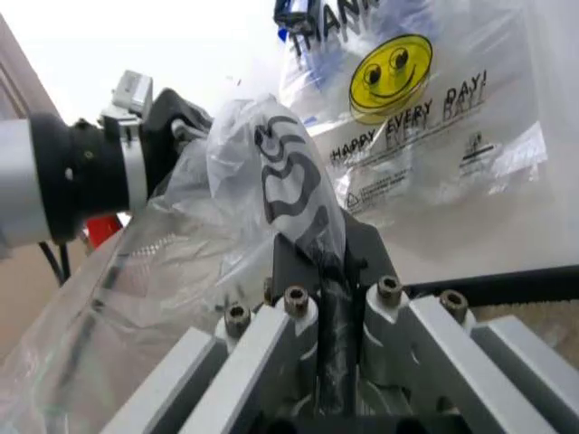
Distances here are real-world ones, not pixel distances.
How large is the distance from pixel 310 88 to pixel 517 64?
264 mm

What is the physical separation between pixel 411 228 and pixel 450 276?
0.355 feet

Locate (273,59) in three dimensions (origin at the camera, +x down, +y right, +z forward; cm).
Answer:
(-20.3, -2.3, 49.3)

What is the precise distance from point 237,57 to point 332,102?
0.19 metres

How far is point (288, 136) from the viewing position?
4.97 inches

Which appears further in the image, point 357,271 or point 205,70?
point 205,70

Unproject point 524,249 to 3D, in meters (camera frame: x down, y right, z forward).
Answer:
(0.036, 0.384, 0.471)

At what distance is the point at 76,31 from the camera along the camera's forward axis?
623 mm

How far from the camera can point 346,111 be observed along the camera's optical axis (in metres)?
0.43

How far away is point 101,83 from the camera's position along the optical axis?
2.154 feet

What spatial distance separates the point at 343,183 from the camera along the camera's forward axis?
466mm

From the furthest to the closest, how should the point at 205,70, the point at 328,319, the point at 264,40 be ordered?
the point at 205,70 → the point at 264,40 → the point at 328,319

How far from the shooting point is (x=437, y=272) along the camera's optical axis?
550mm

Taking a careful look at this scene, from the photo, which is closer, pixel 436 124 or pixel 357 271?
pixel 357 271

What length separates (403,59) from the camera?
38.1 cm

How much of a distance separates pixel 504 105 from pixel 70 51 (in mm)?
837

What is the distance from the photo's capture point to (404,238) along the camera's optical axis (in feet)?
1.77

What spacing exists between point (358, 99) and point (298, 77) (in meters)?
0.10

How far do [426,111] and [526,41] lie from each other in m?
0.12

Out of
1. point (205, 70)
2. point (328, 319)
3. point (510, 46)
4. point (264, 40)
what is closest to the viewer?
point (328, 319)

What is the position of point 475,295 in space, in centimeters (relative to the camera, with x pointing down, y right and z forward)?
(10.4, 34.6, 53.5)

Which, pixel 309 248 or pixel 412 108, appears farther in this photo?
pixel 412 108

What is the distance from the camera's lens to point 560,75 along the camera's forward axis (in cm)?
36.7
